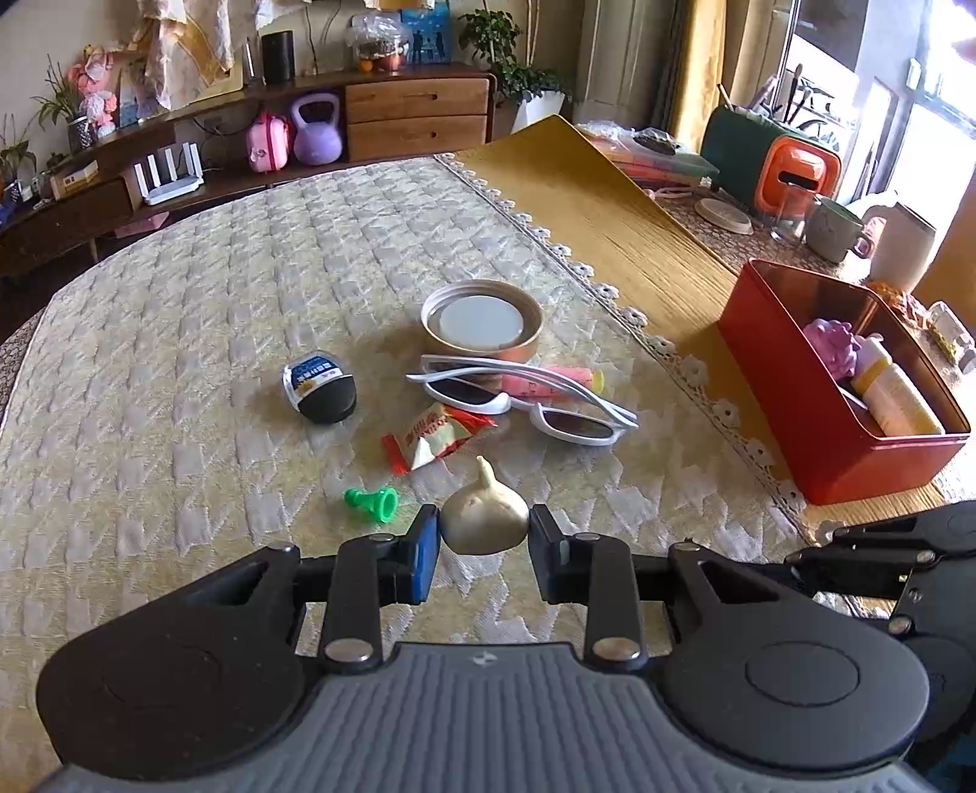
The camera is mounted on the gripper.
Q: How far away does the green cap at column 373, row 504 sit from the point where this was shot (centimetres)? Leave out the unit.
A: 21.2
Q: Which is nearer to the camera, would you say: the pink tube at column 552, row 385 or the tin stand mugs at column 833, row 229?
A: pink tube
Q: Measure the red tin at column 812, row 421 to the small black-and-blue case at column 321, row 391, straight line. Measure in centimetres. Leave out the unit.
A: 29.7
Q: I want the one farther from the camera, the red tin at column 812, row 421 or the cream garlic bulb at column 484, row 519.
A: red tin
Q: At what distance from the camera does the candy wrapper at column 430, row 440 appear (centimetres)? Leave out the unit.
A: 23.2
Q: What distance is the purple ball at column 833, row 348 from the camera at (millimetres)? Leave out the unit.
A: 264
